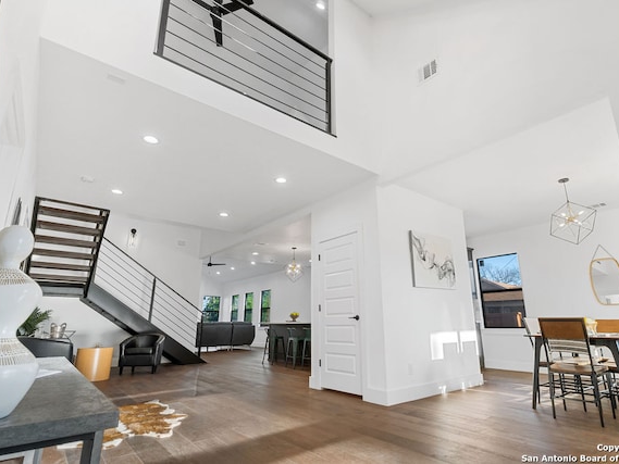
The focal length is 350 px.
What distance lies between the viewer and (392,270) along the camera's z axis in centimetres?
439

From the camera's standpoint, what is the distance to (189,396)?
4.31 m

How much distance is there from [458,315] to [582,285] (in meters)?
2.74

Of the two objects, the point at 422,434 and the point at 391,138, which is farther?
the point at 391,138

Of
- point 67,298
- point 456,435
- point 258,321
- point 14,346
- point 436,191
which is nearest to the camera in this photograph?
point 14,346

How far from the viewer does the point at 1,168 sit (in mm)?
2124

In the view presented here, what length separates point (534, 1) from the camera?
316 cm

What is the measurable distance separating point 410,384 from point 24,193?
4632mm

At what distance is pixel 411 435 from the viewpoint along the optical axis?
2.78m

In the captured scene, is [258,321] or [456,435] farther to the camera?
[258,321]

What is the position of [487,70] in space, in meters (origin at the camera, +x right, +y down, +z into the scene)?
(1.81, -1.64, 3.44)

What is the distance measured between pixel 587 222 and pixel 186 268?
8.42 meters

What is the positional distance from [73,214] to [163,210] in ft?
4.22

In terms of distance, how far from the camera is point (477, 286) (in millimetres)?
7614

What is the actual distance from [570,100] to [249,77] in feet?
19.3

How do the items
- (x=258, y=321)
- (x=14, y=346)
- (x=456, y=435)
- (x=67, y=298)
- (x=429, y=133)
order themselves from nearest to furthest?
(x=14, y=346) < (x=456, y=435) < (x=429, y=133) < (x=67, y=298) < (x=258, y=321)

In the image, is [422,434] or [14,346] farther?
[422,434]

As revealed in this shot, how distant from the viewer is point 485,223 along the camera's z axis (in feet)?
21.7

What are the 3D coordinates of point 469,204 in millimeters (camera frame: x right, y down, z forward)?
(2606, -443, 5547)

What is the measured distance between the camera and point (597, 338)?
3.26m

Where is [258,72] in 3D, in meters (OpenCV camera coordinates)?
(-1.05, -3.31, 7.20)

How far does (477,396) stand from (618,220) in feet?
13.3

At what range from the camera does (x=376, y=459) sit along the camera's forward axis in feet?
7.53
